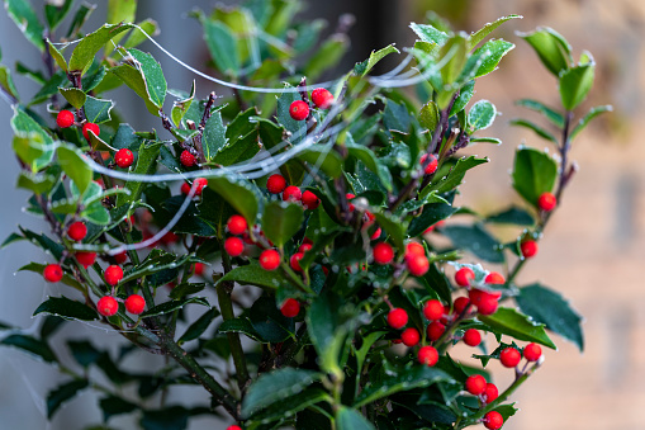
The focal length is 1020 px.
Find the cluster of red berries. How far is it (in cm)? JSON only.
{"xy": [409, 256], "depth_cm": 41.2}
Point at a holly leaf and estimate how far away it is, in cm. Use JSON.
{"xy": [401, 383], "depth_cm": 40.1}
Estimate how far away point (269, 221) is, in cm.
41.1
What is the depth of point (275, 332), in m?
0.47
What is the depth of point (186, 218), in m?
0.48
